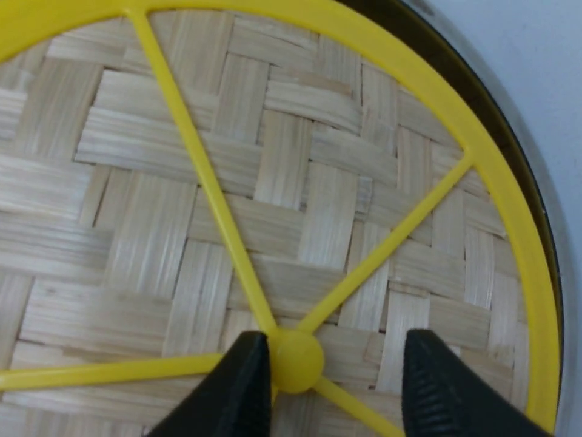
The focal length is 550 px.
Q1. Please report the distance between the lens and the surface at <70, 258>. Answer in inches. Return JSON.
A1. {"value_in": 4.6}

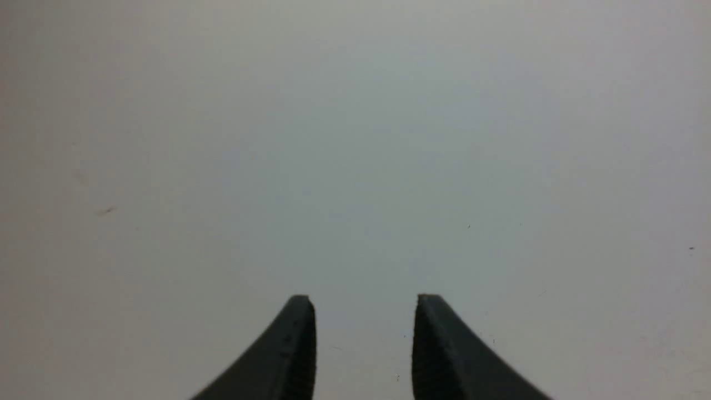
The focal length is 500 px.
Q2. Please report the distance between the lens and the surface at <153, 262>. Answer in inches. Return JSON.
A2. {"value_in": 16.3}

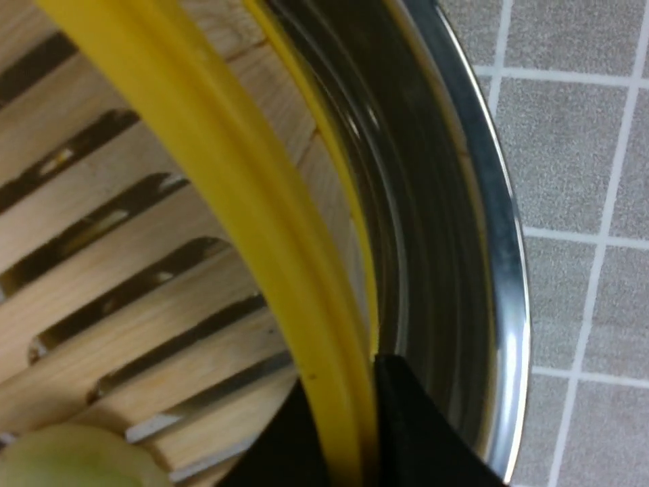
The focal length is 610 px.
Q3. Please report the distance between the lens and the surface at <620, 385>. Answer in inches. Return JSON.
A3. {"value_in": 7.7}

